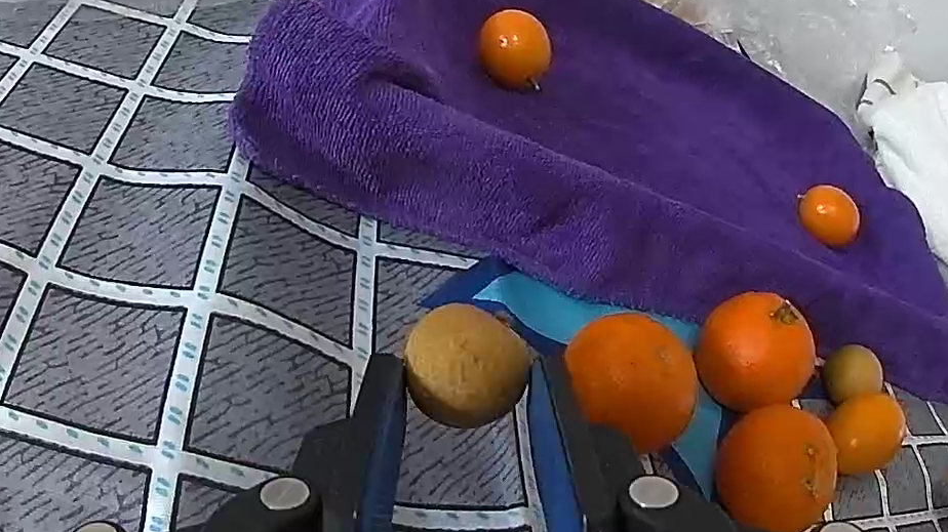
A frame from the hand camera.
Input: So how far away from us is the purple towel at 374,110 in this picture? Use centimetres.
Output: 16.2 centimetres
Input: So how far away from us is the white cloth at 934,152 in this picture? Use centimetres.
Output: 39.3 centimetres
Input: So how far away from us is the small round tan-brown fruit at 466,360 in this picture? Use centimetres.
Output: 11.4 centimetres
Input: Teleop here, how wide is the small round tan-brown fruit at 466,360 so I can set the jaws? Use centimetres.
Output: 2.4 centimetres
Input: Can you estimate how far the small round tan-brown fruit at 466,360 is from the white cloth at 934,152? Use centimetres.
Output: 46.7 centimetres
